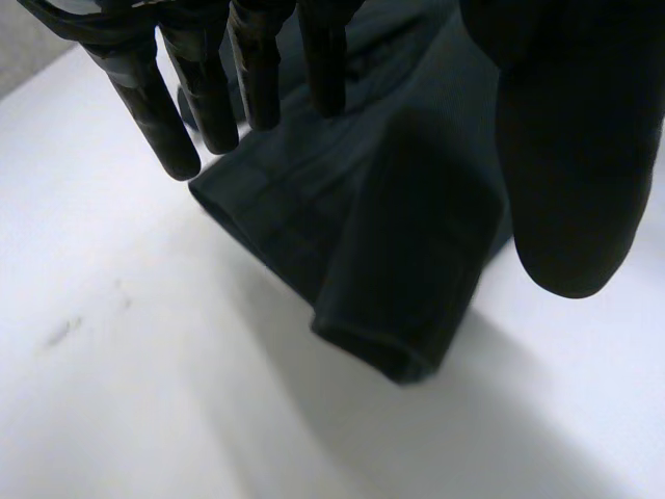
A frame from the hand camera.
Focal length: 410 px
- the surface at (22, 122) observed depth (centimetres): 51.3
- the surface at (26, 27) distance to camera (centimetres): 59.9
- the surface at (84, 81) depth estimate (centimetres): 51.1
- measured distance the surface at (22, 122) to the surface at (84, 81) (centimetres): 9.5
